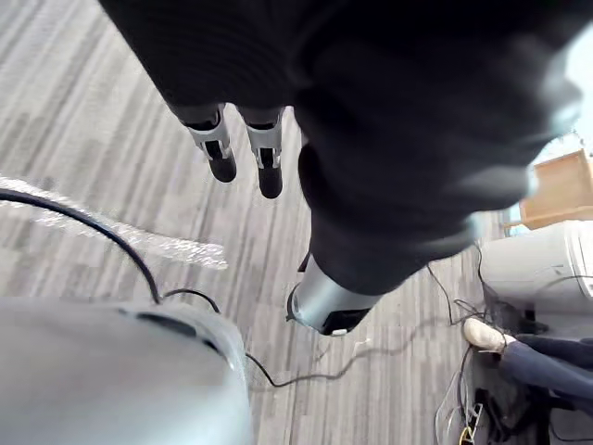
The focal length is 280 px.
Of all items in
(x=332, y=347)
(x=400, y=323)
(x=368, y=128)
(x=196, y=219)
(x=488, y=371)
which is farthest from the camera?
(x=488, y=371)

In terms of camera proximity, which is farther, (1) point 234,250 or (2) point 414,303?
(2) point 414,303

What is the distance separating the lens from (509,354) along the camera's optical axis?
1172 millimetres

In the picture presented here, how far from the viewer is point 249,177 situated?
2.603 feet

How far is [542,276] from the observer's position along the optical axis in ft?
4.452

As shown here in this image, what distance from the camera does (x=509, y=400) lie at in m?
1.478

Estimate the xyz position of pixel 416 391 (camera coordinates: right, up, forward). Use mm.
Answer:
(430, -602, 1073)

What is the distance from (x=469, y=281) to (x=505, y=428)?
2.291ft

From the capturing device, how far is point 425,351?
3.799 ft

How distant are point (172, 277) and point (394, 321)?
821 mm

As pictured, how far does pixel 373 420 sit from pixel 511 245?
118.7cm

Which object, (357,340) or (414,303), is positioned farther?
(414,303)

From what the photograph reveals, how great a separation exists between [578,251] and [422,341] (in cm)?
85.6

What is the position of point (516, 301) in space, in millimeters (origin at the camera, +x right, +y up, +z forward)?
(1183, -376, 1557)

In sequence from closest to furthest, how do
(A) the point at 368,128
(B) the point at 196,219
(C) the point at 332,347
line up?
(A) the point at 368,128 < (B) the point at 196,219 < (C) the point at 332,347

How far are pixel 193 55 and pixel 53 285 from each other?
24.06 inches

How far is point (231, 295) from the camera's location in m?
0.698

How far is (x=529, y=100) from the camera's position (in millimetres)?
41

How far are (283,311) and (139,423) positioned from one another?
0.605 metres

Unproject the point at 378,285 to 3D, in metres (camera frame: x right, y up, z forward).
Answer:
(0.023, -0.016, 0.085)

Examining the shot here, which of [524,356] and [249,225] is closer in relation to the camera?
[249,225]

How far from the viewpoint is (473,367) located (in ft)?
4.423

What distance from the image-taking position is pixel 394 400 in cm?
99.0
